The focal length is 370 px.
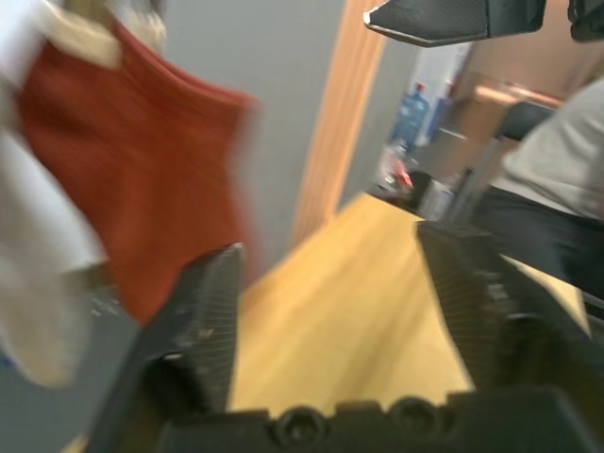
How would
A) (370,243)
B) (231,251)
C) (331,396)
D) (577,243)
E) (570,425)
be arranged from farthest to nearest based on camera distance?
(577,243), (370,243), (331,396), (231,251), (570,425)

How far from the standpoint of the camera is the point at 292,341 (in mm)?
292

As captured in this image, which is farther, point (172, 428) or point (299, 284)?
point (299, 284)

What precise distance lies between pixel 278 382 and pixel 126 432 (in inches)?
8.44

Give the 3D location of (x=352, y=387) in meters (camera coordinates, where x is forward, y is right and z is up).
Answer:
(0.273, 0.036, -0.118)

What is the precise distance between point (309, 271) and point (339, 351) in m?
0.087

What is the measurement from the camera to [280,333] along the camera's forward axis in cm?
29.5

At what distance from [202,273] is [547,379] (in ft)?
0.231

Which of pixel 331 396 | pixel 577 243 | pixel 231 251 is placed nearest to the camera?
pixel 231 251

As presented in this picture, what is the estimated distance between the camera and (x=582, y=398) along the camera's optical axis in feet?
0.205

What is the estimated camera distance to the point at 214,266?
8.6 cm

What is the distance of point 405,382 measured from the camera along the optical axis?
0.286m

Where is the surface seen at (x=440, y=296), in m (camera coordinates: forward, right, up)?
(0.096, 0.035, -0.018)

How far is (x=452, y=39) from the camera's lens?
0.152 metres

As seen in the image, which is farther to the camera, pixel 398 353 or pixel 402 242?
pixel 402 242

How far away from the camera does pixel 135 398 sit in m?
0.066

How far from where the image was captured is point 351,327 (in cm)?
31.5

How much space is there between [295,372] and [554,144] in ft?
3.120

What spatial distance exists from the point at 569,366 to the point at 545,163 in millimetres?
1042

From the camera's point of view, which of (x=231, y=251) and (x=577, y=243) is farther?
(x=577, y=243)

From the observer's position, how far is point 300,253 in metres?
0.376

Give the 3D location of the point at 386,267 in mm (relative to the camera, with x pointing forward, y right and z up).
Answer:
(392, 87, -43)
